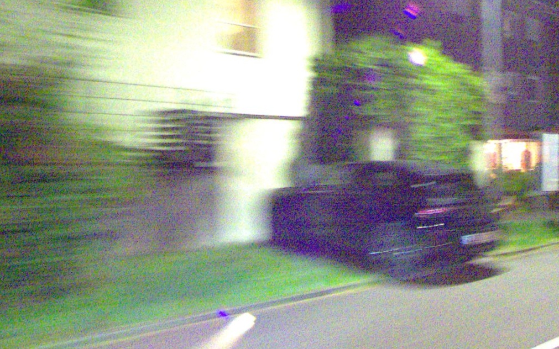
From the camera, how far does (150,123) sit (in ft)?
29.0

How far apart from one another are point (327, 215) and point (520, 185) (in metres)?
9.71

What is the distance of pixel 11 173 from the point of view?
4598 mm

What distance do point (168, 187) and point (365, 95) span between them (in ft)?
14.4

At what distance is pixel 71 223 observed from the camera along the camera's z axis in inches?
196

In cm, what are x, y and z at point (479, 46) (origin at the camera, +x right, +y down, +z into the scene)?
(912, -562, 2426)

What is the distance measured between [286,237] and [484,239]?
10.8ft

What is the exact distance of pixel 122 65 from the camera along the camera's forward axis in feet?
30.0

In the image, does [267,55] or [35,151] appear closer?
[35,151]

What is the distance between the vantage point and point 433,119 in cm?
1131

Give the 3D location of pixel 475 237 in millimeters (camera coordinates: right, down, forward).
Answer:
(2493, 766, 6820)

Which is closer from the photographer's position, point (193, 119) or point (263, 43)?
point (193, 119)

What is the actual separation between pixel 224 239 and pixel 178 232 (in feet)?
2.48

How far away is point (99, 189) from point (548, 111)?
2789cm

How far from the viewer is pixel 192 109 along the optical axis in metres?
9.88

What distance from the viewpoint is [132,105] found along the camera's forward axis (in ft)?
30.3

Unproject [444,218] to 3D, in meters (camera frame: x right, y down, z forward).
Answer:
(2.02, 0.52, 6.59)

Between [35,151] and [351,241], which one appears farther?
[351,241]

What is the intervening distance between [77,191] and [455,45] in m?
21.3

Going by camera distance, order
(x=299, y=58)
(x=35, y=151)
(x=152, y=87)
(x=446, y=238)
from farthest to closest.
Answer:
(x=299, y=58) → (x=152, y=87) → (x=446, y=238) → (x=35, y=151)

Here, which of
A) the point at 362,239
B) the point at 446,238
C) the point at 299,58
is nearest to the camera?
the point at 446,238

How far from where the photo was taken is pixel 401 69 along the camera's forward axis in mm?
10580

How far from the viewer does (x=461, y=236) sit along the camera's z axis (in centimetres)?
674
